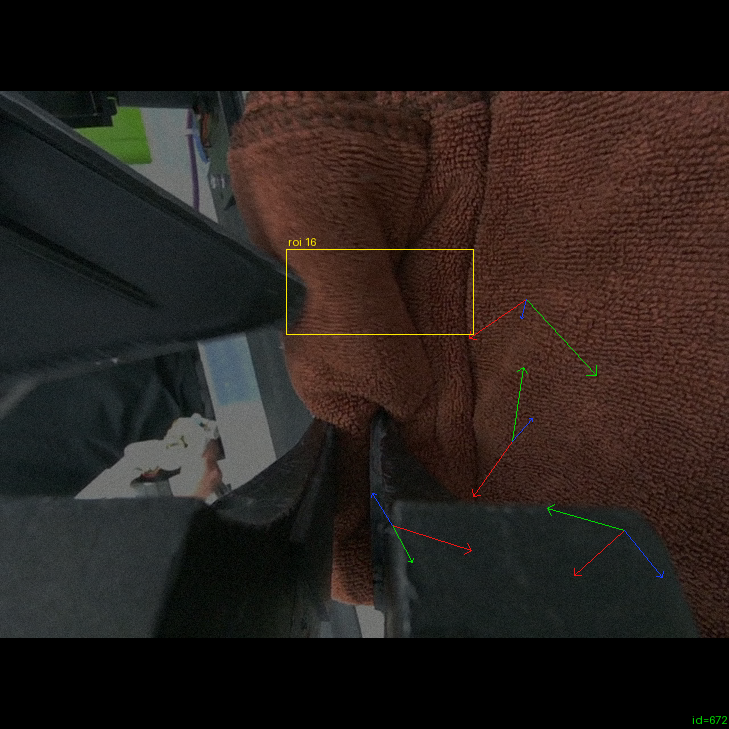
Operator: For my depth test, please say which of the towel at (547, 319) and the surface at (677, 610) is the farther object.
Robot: Of the pair the towel at (547, 319) and the surface at (677, 610), the one farther out is the towel at (547, 319).
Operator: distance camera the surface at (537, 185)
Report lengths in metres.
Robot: The depth at the surface at (537, 185) is 0.096 m.
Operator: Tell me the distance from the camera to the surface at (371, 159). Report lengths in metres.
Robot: From the look of it, the surface at (371, 159) is 0.107 m from the camera.
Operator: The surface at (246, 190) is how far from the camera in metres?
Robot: From the lens, the surface at (246, 190) is about 0.121 m away.
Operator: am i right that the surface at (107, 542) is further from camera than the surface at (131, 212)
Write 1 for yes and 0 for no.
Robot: 0
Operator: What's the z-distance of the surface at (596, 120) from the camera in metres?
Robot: The estimated depth of the surface at (596, 120) from the camera is 0.083 m.
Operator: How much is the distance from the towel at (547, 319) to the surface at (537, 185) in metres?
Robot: Going straight from the towel at (547, 319) to the surface at (537, 185) covers 0.030 m.
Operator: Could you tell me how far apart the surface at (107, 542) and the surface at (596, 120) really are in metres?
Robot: The 3D distance between the surface at (107, 542) and the surface at (596, 120) comes to 0.099 m.
